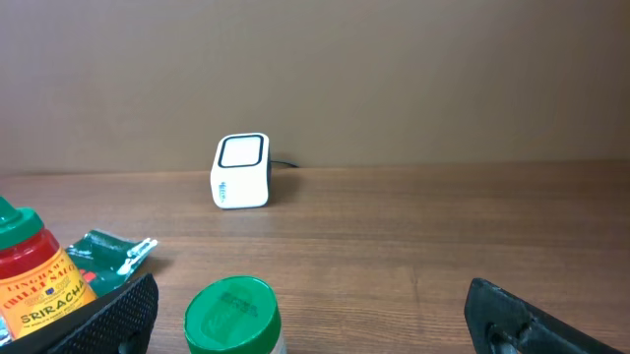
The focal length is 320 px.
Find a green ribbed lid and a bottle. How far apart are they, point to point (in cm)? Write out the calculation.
Green ribbed lid: pixel (232, 324), depth: about 21.1 cm
Bottle: pixel (44, 288), depth: about 22.7 cm
Gap in the image plane: about 14.0 cm
Depth gap = 22.7 - 21.1 = 1.6 cm
Distance = sqrt(gap in the image plane^2 + depth gap^2) = sqrt(14.0^2 + 1.6^2) = 14.1 cm
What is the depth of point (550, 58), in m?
0.516
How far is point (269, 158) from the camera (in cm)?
53.6
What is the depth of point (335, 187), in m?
0.559
